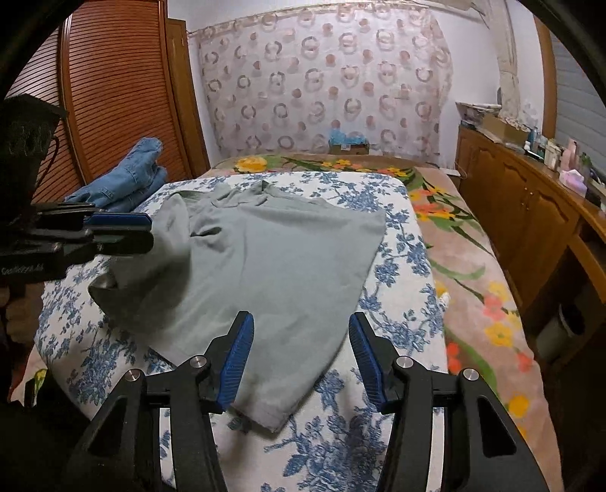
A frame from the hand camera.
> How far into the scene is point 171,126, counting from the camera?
109 centimeters
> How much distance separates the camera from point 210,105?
186 centimeters
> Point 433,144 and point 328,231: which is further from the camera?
Point 433,144
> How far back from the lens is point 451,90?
127 centimeters
